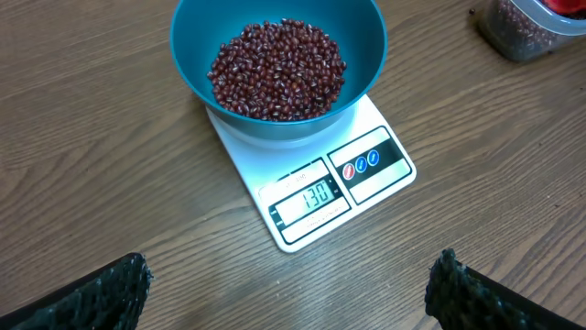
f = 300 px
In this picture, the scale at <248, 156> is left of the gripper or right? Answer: left
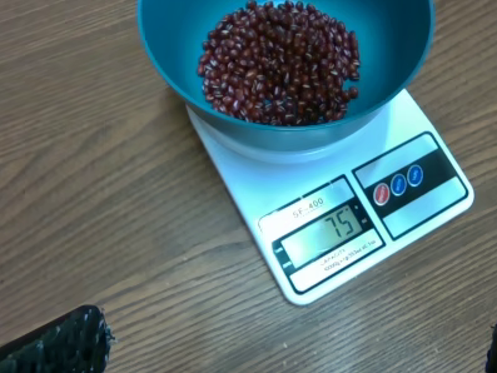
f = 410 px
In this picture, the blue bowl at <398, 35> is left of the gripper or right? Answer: right
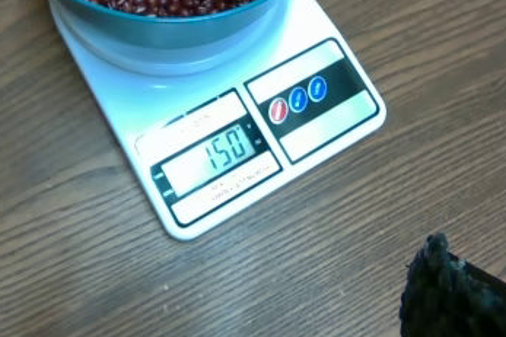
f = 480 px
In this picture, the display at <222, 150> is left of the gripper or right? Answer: right
